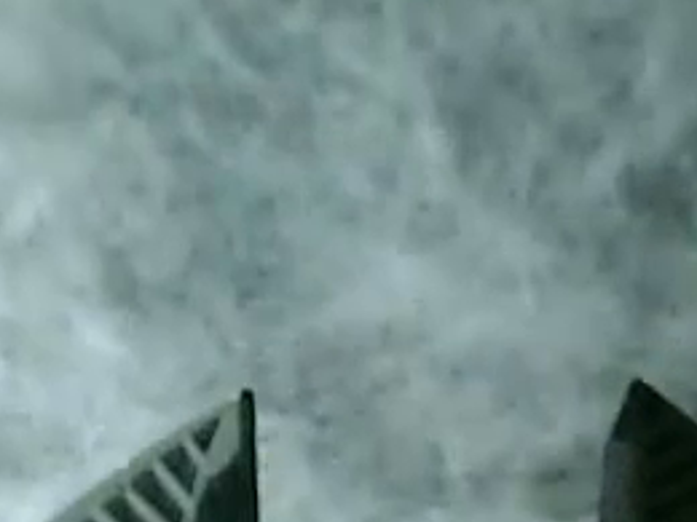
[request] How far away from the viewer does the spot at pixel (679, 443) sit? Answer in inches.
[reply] 4.7 in
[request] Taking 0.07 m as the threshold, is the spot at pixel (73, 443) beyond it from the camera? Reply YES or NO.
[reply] YES
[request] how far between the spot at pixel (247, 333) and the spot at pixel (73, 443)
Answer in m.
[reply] 0.027 m
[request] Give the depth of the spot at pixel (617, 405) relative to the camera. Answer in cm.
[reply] 13.9 cm
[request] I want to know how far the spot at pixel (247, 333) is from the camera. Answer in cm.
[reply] 12.9 cm
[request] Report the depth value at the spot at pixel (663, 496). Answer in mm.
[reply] 110 mm
